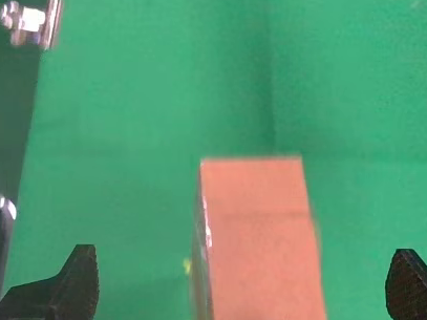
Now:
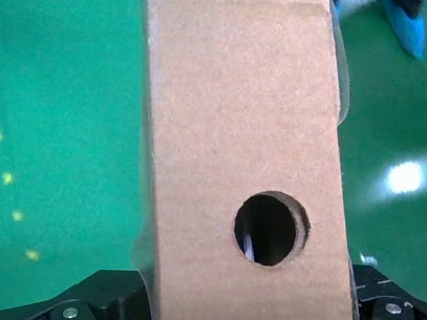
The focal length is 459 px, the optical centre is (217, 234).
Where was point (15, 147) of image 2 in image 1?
hidden
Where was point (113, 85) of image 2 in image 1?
[407, 214]
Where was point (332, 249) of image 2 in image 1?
moved
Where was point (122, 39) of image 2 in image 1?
[420, 157]
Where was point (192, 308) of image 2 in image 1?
moved
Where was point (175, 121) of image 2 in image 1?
moved
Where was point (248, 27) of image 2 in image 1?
moved
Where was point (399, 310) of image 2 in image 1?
on the gripper
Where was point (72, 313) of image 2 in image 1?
on the gripper
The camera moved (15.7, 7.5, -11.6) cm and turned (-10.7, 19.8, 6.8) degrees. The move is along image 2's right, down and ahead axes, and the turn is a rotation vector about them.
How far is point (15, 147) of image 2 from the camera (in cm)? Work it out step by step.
Match in image 1: hidden, so can't triangulate
Depth ~ 56.8 cm
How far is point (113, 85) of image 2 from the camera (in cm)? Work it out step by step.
Match in image 1: (407, 214)
Lens distortion: small
Corrected for the turn = (407, 214) rotated by (10.7, -19.8, -6.8) degrees = (233, 118)
Disparity in x = 233 - 113 = 120 px
Pixels from centre = 233 - 217 = 16 px
Depth = (focal length * move right - pixels from centre * move ahead) / disparity = (459 * 15.7 - 16 * (-11.6)) / 120 = (7206.3 - (-185.6)) / 120 = 7391.9 / 120 = 61.6 cm
